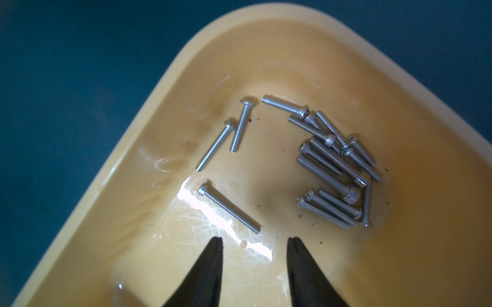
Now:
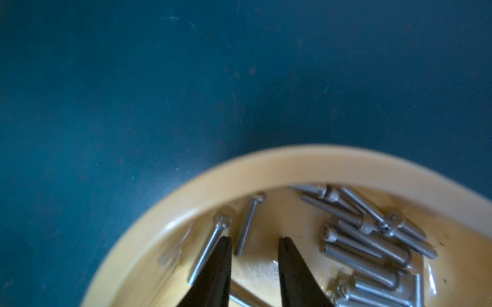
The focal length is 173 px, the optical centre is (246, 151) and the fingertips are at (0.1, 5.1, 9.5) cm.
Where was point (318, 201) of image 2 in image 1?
[298, 121]
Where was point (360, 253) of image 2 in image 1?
[325, 167]
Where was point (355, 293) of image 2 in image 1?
[317, 197]
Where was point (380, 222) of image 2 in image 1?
[341, 145]
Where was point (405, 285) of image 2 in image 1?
[356, 195]
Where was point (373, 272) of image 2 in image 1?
[332, 182]
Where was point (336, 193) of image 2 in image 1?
[312, 116]
